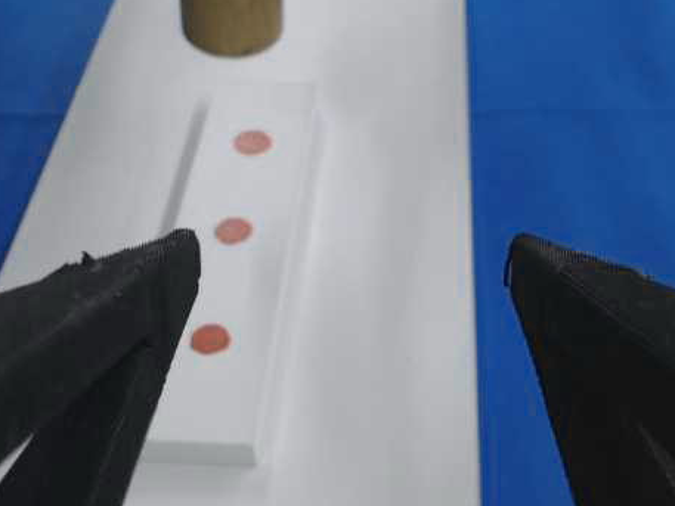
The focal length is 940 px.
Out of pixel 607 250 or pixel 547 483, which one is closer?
pixel 547 483

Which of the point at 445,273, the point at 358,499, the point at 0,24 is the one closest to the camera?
the point at 358,499

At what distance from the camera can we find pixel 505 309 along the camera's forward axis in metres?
0.42

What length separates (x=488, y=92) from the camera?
20.51 inches

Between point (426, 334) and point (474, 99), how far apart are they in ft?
0.55

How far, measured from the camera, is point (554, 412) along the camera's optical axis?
0.14 m

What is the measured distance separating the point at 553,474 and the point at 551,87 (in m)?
0.24

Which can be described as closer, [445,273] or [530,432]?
[530,432]

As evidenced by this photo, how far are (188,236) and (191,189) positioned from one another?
0.29 m

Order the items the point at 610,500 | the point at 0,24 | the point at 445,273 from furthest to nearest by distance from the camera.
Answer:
the point at 0,24
the point at 445,273
the point at 610,500

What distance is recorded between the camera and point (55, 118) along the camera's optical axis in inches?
20.67

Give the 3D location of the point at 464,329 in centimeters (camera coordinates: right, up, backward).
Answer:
(5.5, -3.3, -41.0)

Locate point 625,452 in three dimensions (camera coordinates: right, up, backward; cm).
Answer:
(4.0, -2.8, -13.0)

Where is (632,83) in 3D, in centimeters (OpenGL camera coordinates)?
(16.5, 9.5, -52.0)

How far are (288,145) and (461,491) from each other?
19.6 cm

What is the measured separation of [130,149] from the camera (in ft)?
1.64

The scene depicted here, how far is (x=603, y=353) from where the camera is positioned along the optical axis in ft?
0.39

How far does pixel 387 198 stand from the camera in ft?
1.53

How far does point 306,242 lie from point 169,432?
0.12 meters

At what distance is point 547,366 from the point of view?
14.6 centimetres

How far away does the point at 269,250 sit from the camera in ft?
1.39

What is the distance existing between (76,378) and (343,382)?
28.5 centimetres

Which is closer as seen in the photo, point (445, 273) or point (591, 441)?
point (591, 441)
